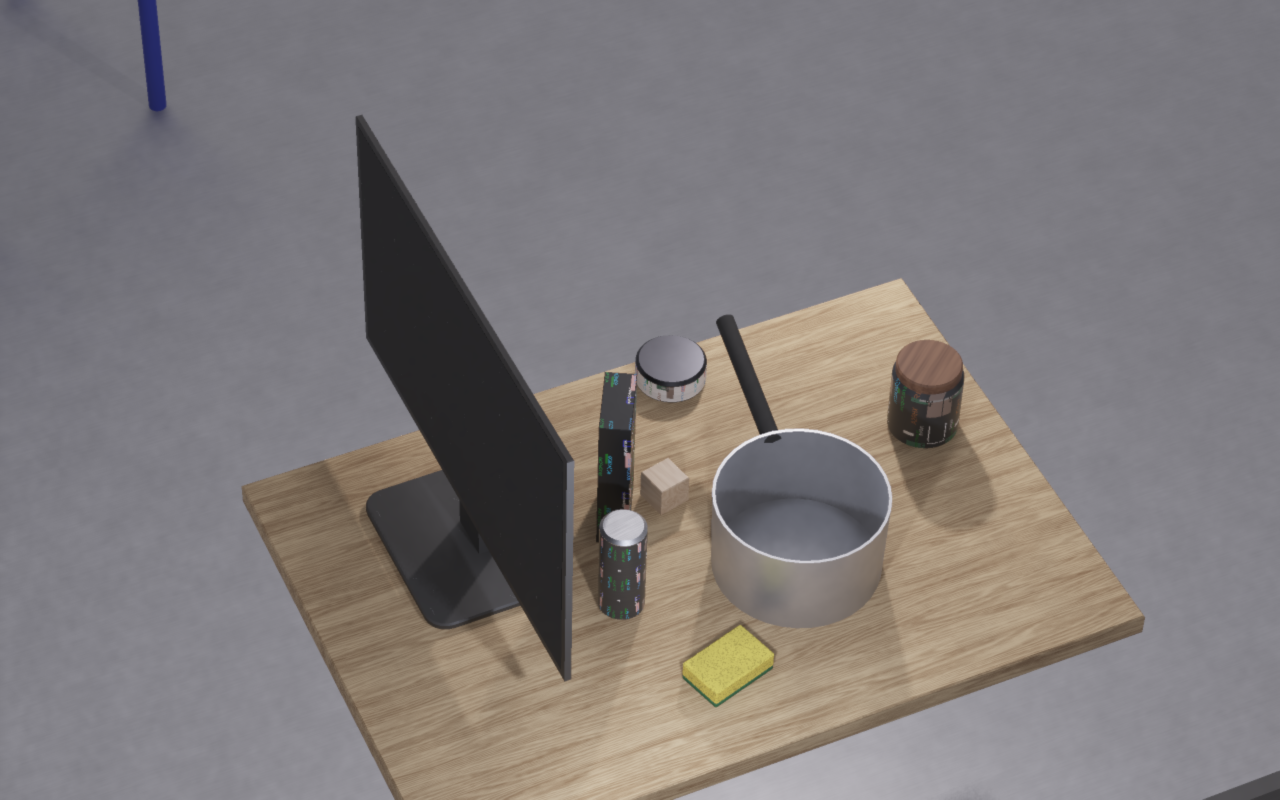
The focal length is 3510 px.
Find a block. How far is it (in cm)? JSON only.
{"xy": [664, 486], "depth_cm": 400.3}
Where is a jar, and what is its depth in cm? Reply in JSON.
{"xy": [925, 394], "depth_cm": 404.0}
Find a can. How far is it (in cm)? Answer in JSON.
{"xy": [622, 564], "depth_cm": 384.3}
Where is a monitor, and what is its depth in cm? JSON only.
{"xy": [473, 428], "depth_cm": 378.9}
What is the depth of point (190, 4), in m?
5.663
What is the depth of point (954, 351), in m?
4.067
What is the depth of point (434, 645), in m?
3.886
